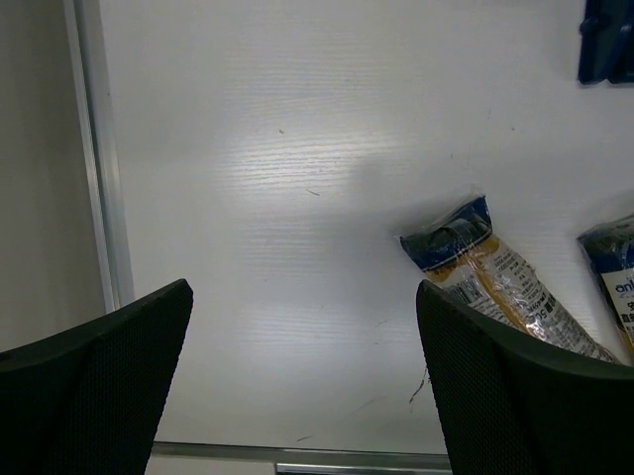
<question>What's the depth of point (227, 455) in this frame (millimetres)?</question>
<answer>385 mm</answer>
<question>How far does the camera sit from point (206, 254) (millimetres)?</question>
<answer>355 mm</answer>
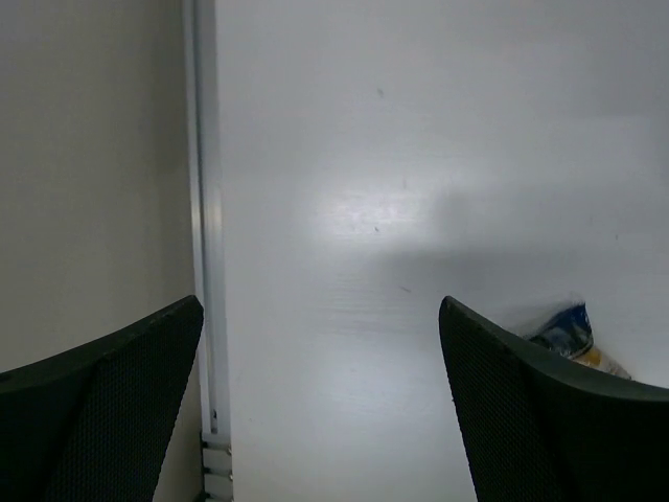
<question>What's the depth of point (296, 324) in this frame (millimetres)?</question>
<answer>390 mm</answer>
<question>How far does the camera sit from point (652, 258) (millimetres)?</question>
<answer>308 mm</answer>
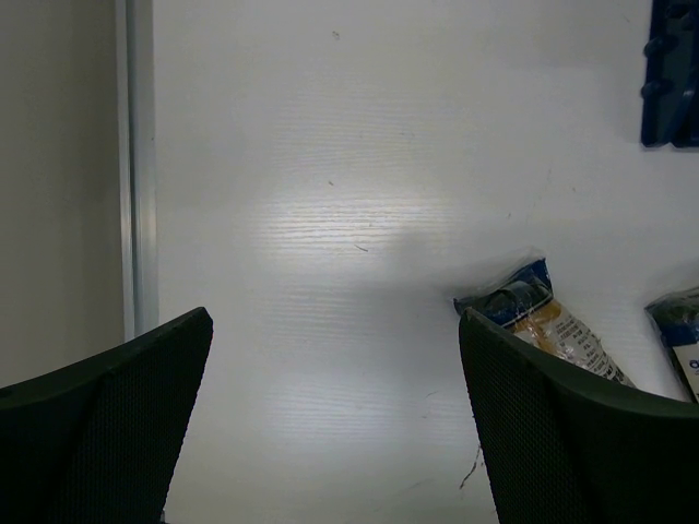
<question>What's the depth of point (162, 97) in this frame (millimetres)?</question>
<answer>363 mm</answer>
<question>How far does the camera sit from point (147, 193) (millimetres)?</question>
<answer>369 mm</answer>
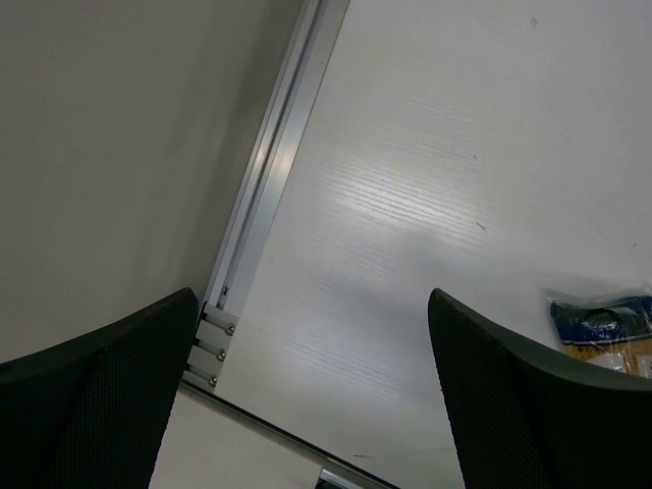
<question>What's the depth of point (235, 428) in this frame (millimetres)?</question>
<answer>391 mm</answer>
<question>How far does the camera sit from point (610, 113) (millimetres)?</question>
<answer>314 mm</answer>
